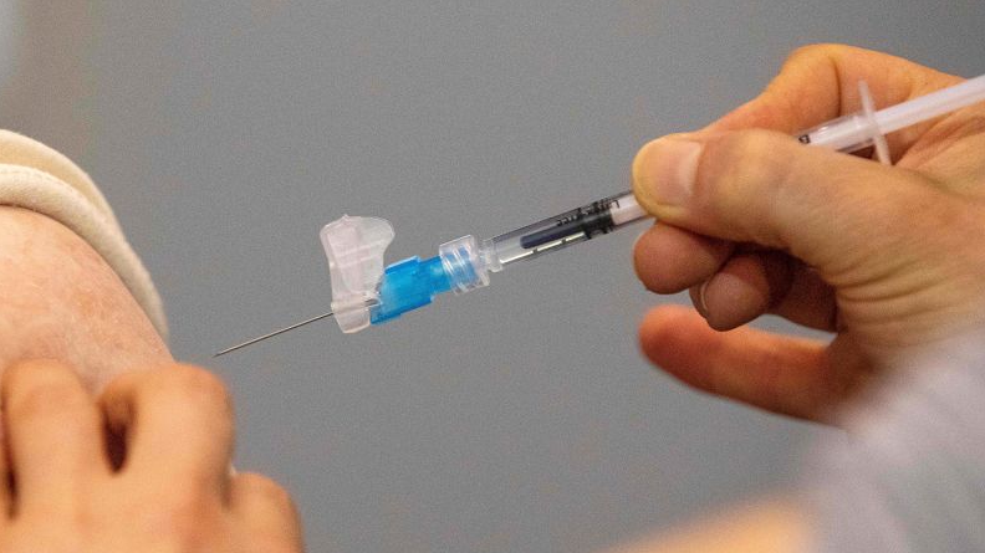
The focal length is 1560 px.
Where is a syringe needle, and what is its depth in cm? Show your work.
Location: (271, 333)
Opposite edges: (213, 356), (332, 312)
Apparent size = sqrt((332 - 213)**2 + (356 - 312)**2) = 127 px
Actual size ~ 2.8 cm
Depth = focal length * actual size / apparent size = 1560 * 2.8 / 127 = 34.4 cm
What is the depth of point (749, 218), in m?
0.336
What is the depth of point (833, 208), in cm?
32.8
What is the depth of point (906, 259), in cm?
33.1
